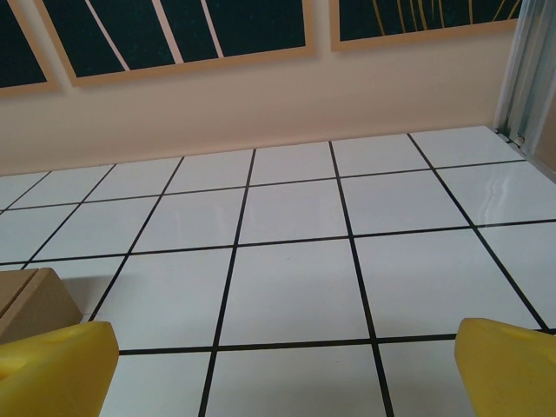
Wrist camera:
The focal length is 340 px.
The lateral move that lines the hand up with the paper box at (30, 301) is 15.3 cm left.
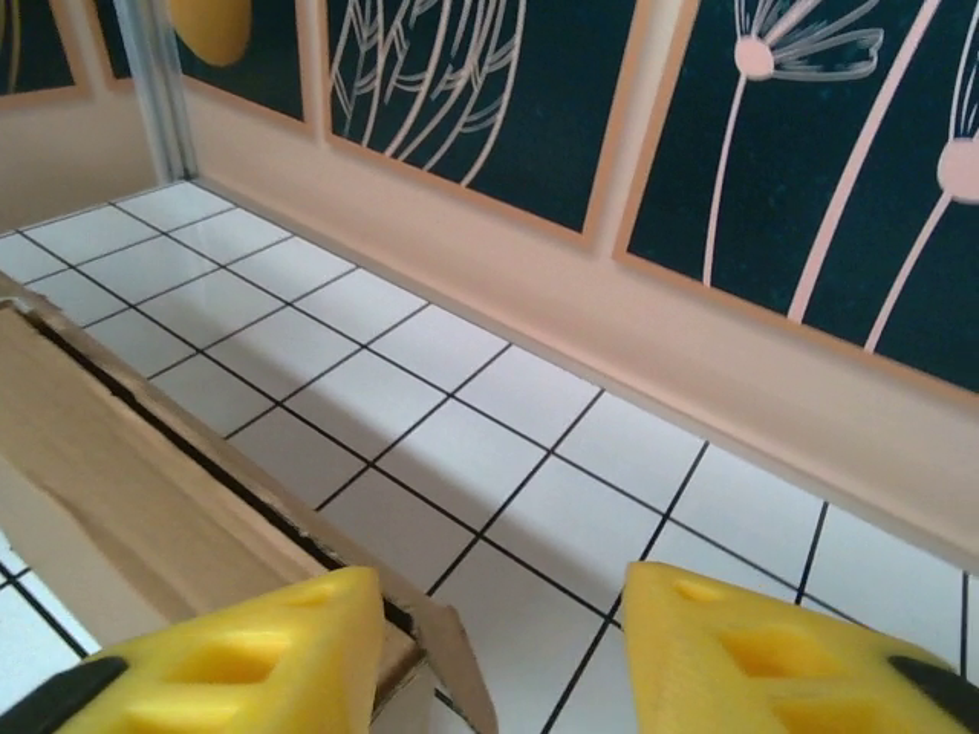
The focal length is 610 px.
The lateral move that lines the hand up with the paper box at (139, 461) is 14.0 cm left.
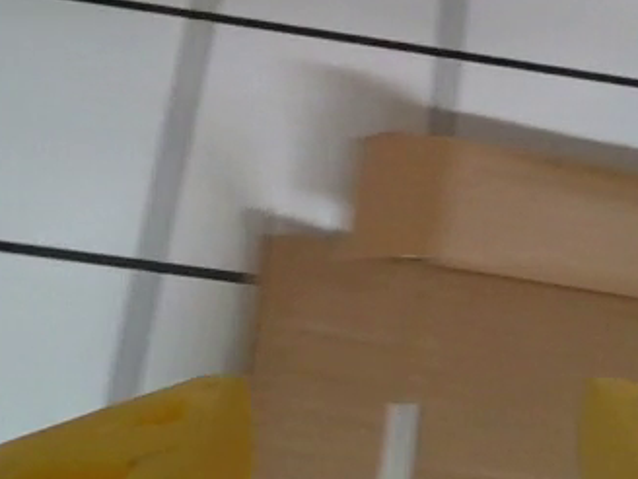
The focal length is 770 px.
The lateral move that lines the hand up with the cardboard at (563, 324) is 5.7 cm right.
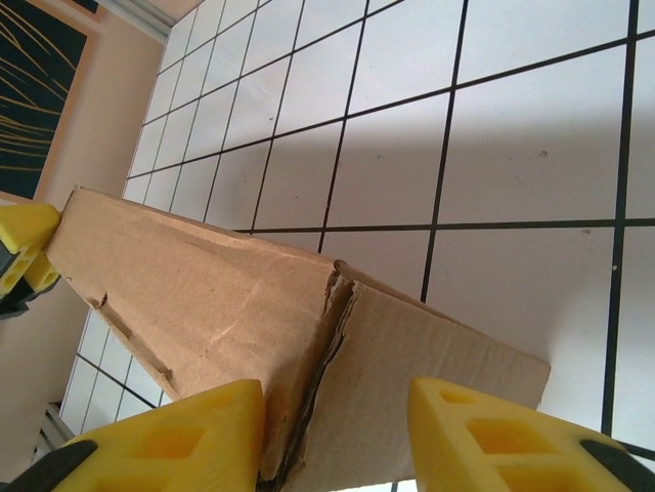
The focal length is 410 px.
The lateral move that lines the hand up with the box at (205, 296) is 4.1 cm left.
